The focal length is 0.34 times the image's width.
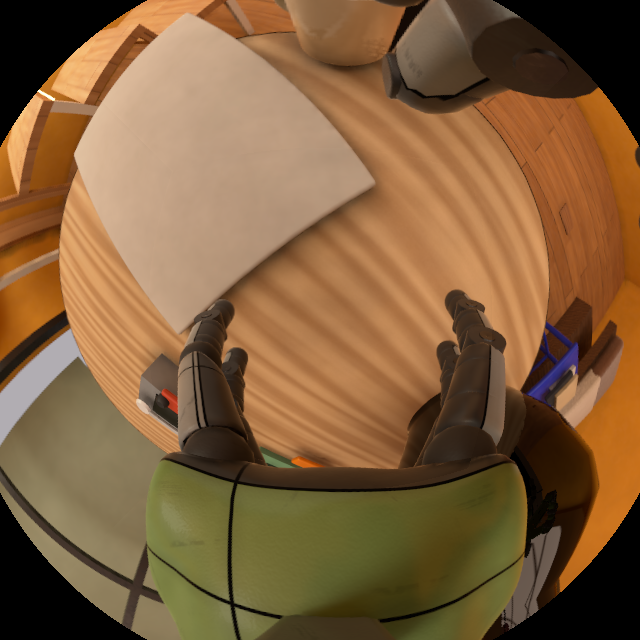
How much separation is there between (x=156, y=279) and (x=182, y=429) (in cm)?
21.7

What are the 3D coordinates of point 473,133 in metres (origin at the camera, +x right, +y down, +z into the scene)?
(0.143, -0.174, 0.114)

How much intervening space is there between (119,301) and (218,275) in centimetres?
20.9

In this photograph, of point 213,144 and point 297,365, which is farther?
point 297,365

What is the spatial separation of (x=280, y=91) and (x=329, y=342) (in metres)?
0.24

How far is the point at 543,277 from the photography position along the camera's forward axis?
0.546ft

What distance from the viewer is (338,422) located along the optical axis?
0.29 m

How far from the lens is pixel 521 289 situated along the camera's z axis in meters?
0.18

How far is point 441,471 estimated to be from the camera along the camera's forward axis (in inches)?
1.13

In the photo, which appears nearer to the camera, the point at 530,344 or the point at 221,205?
the point at 221,205

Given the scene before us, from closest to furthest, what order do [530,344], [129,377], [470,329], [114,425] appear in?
[470,329] < [530,344] < [129,377] < [114,425]

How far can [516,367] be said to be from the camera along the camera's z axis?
230 mm

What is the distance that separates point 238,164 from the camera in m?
0.14

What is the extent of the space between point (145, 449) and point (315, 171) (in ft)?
5.13

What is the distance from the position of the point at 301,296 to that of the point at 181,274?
12.5 cm

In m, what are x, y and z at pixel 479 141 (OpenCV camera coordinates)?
(0.150, -0.167, 0.117)

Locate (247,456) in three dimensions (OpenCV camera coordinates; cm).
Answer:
(-1.7, 3.2, 4.3)

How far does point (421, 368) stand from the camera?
0.24 m

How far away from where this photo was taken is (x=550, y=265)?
2.586 feet

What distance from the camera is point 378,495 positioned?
0.96 inches

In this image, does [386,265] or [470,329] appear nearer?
[470,329]

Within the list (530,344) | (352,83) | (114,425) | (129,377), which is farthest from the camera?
(114,425)

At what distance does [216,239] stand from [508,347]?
0.36 metres
